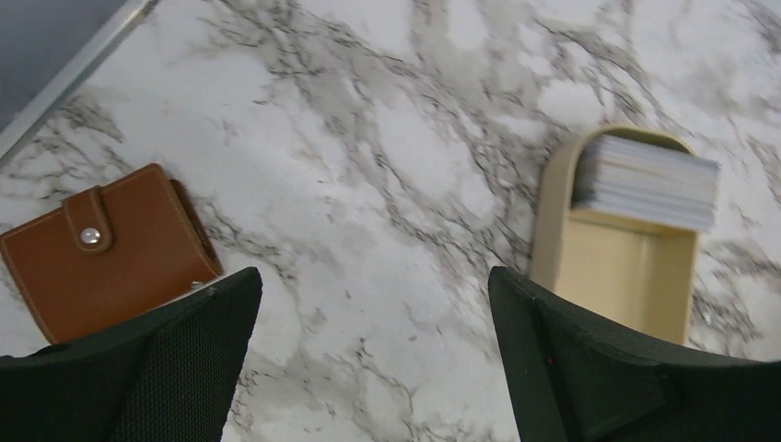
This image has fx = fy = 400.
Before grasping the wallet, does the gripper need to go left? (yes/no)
Yes
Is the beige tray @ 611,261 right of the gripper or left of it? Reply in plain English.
Right, I think.
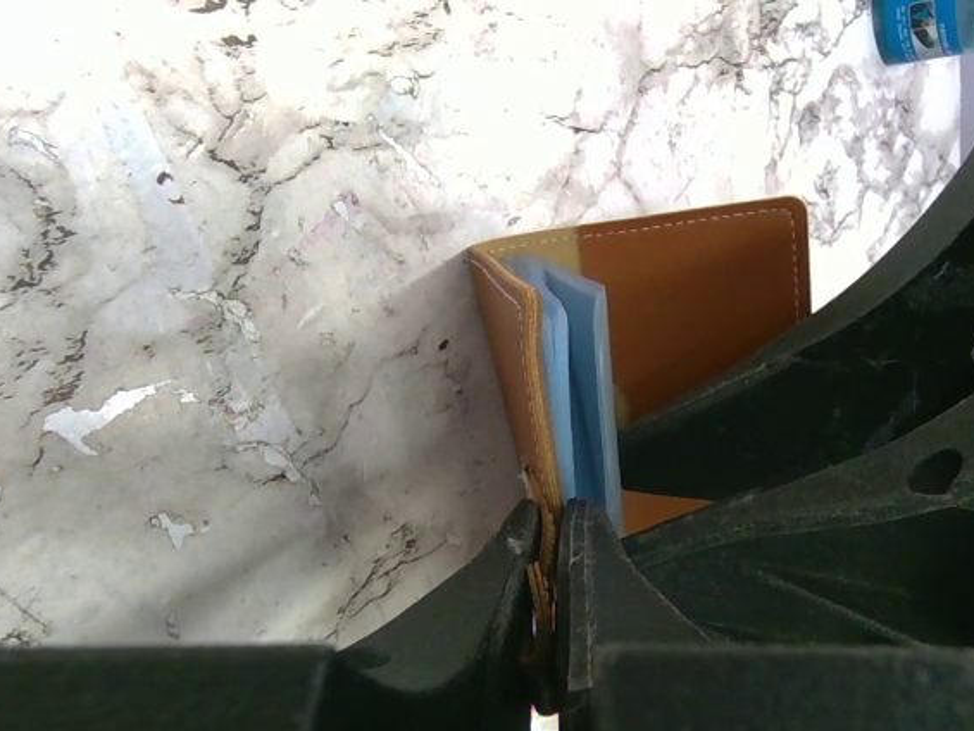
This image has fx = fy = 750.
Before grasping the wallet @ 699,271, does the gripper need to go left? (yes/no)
No
